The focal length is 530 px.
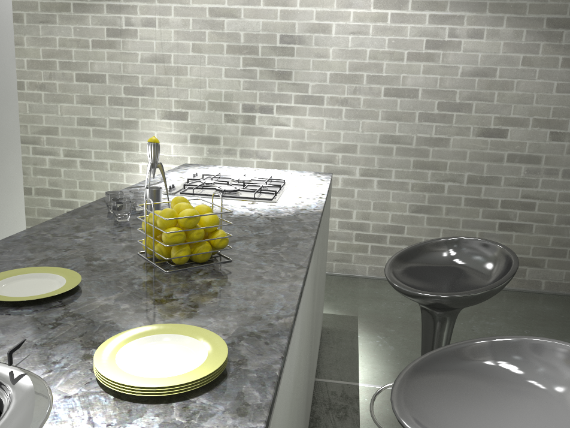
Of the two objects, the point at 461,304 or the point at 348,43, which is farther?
the point at 348,43

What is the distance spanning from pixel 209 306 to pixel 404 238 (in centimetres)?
323

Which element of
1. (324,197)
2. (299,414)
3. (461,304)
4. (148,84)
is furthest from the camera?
(148,84)

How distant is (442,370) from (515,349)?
7.1 inches

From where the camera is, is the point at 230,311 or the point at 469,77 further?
the point at 469,77

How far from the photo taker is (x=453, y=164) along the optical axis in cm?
401

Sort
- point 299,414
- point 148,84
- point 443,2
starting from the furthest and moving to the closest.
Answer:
point 148,84 → point 443,2 → point 299,414

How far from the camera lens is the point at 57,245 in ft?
4.98

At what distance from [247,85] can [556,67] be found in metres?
2.24

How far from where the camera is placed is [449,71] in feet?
12.7

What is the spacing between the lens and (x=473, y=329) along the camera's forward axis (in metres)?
3.42

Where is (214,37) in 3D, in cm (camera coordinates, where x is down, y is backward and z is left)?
(-134, -403, 54)

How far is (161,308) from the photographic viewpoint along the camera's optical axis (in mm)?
1127

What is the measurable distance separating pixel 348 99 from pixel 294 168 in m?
0.67

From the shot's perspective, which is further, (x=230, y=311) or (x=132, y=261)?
(x=132, y=261)

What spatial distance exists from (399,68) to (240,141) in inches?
51.9

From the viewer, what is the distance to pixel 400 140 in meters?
4.02

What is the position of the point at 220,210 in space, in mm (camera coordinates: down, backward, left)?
(-13, -2042, 250)

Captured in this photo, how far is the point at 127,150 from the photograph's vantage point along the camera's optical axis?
14.1ft

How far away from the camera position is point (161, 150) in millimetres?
4274

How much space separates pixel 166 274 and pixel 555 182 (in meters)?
3.51

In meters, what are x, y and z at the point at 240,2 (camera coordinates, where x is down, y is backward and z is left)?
(-1.57, -3.95, 0.33)

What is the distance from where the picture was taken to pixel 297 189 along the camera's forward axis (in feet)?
8.36
